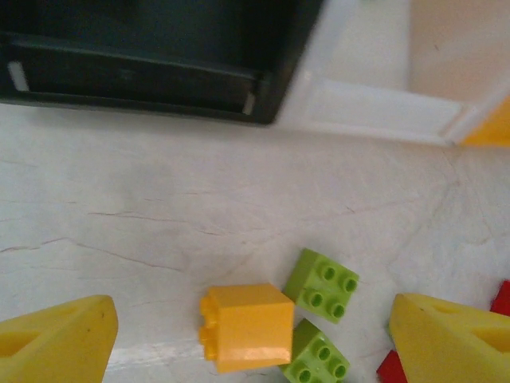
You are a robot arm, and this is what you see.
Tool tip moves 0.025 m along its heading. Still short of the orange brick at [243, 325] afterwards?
yes
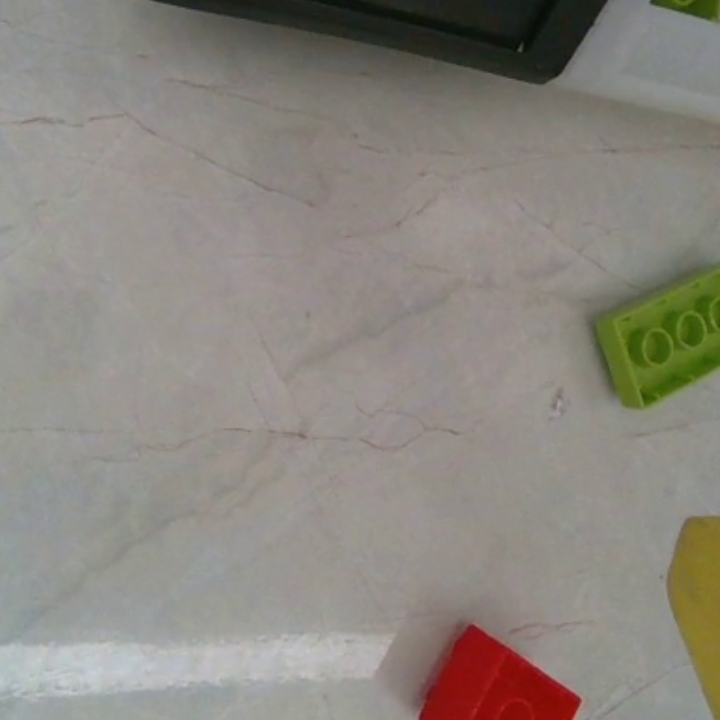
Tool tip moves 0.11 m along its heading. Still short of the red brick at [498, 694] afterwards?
no
